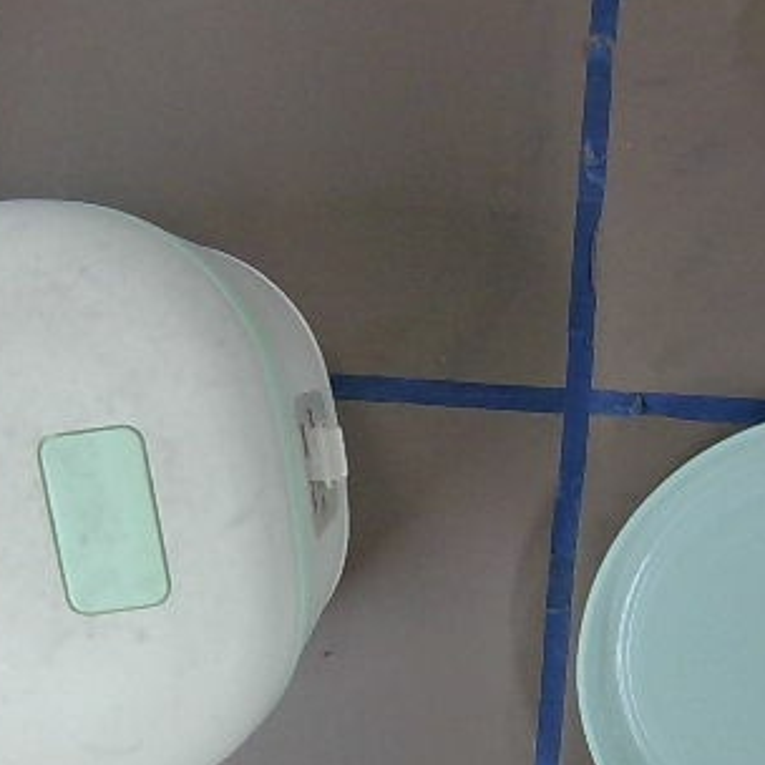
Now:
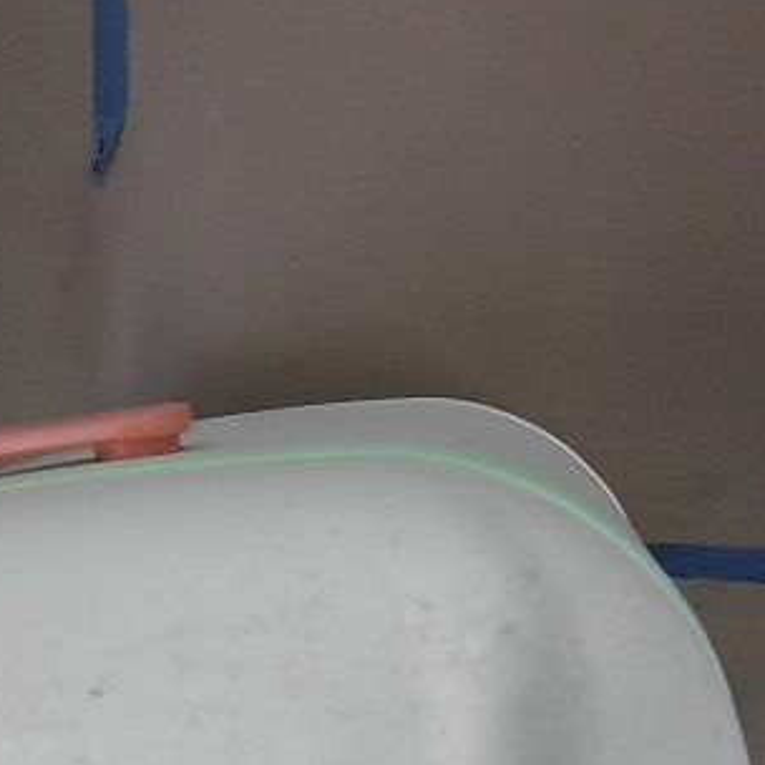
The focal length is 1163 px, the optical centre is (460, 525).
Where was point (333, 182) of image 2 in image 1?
[121, 107]
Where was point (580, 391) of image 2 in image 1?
[300, 261]
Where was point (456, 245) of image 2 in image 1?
[209, 153]
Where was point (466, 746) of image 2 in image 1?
[62, 338]
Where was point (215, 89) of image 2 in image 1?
[36, 40]
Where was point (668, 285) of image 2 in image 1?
[361, 184]
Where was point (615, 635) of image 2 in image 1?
[150, 283]
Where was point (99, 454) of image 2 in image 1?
out of view
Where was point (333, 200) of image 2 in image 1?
[121, 120]
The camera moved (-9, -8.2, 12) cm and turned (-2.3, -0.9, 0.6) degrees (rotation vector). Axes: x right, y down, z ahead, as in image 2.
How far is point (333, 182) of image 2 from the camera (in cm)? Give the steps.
Match in image 1: (121, 107)
Lens distortion: small
Without the rotation = (121, 107) rotated by (2.3, 0.9, -0.6) degrees = (131, 59)
Shift in x = 131 − 333 = -202 px
Pixels from centre = 131 − 460 = -329 px
Depth = (focal length × move right − pixels from centre × move ahead) / shift = (1163 × (-9) − (-329) × 12) / (-202) = (-10467 − (-3948)) / (-202) = -6519 / (-202) = 32.3 cm
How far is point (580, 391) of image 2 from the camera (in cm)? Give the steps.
Match in image 1: (300, 261)
Lens distortion: small
Without the rotation = (300, 261) rotated by (2.3, 0.9, -0.6) degrees = (314, 214)
Shift in x = 314 − 580 = -266 px
Pixels from centre = 314 − 460 = -146 px
Depth = (focal length × move right − pixels from centre × move ahead) / shift = (1163 × (-9) − (-146) × 12) / (-266) = (-10467 − (-1752)) / (-266) = -8715 / (-266) = 32.8 cm
